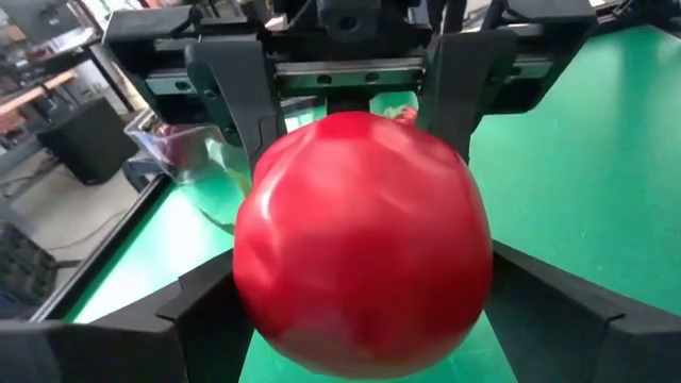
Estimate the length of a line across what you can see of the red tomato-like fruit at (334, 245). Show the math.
Real size ≈ 5.9 cm
Edges: (235, 245), (490, 245)
Size in pixels = 490 - 235 = 255 px
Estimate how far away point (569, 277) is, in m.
0.076
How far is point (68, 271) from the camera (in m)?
2.180
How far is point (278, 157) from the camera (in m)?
0.087
